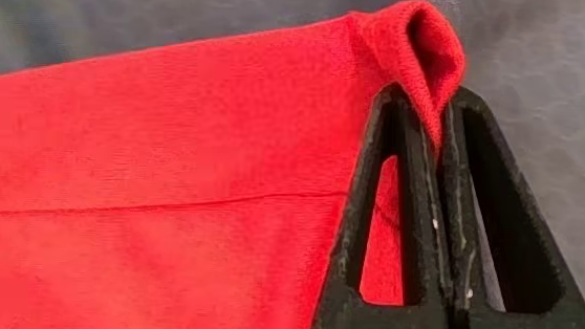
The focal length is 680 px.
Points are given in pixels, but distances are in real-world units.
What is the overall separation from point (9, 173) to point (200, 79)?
0.144ft

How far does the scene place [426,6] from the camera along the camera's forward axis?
11.8 centimetres

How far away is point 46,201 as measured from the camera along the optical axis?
0.146m

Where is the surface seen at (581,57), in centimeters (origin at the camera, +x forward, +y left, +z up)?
(14.3, -6.4, 2.4)

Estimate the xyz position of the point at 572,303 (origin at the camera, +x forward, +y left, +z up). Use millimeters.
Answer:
(82, -35, -17)

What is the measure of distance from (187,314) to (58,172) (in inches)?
1.55

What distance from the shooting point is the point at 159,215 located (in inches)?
5.75

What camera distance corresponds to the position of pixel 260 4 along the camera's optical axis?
0.510 feet

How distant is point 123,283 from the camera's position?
14.8cm

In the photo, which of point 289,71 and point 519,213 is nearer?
point 519,213

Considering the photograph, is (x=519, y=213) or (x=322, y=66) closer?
(x=519, y=213)

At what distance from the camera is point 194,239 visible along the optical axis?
14.6 centimetres

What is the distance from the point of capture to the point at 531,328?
80mm

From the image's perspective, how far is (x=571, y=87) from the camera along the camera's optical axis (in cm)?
14.4

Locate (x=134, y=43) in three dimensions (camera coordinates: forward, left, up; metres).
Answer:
(0.161, 0.036, 0.029)

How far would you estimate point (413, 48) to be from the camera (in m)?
0.126

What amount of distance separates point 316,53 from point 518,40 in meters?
0.049

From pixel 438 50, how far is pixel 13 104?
8.5 cm

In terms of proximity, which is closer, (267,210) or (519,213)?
(519,213)

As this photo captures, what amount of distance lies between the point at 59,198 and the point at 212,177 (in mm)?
32
